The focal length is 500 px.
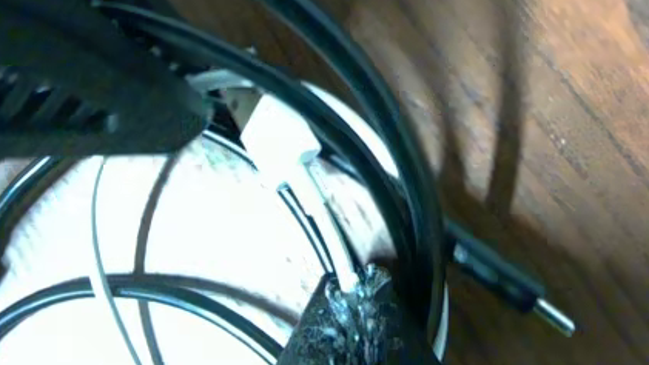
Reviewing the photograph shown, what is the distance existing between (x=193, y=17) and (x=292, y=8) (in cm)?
4.2

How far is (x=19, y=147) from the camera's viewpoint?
78 millimetres

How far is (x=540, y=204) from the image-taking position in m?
0.09

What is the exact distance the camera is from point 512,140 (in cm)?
9.5

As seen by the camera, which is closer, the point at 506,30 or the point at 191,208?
the point at 506,30

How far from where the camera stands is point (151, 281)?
118 mm

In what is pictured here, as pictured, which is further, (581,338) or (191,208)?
(191,208)

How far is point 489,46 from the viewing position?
9.5 centimetres

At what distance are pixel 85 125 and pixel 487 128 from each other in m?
0.07

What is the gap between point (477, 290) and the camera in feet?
0.32

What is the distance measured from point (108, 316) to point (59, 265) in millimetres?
20

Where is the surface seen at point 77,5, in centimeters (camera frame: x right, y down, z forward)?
(-3.3, -2.4, 6.6)

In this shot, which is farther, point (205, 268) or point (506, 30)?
point (205, 268)

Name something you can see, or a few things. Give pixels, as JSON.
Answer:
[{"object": "strands", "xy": [366, 100]}]

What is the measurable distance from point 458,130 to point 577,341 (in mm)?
45

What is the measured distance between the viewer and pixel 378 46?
3.96 inches

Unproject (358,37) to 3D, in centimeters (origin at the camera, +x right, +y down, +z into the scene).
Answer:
(0.7, -3.0, 10.2)

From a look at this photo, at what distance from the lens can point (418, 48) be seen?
0.10 metres
